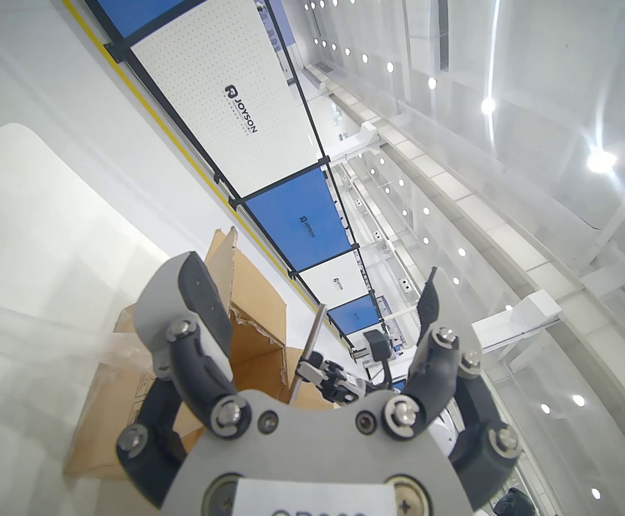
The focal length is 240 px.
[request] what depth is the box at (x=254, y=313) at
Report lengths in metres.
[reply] 0.49 m.
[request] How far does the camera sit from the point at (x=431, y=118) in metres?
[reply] 6.27 m.
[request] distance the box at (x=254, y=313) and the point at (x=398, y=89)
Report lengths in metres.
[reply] 8.56 m.
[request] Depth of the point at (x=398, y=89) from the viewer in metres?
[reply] 6.80 m.
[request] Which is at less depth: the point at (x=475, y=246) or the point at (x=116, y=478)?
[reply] The point at (x=116, y=478).
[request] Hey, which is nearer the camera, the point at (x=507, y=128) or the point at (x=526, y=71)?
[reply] The point at (x=526, y=71).
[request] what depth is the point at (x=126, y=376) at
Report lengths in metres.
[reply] 0.30 m.
